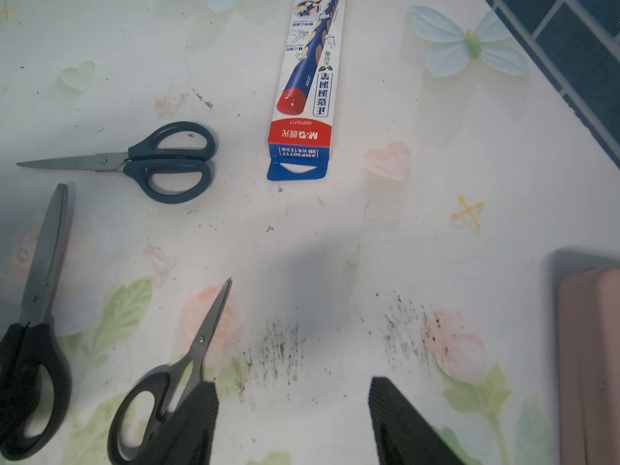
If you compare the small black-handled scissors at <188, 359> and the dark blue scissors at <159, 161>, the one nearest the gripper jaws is the small black-handled scissors.
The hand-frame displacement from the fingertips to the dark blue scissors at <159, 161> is 10.2 cm left, 4.5 cm up and 15.0 cm forward.
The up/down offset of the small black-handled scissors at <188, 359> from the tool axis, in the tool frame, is 5.4 cm down.
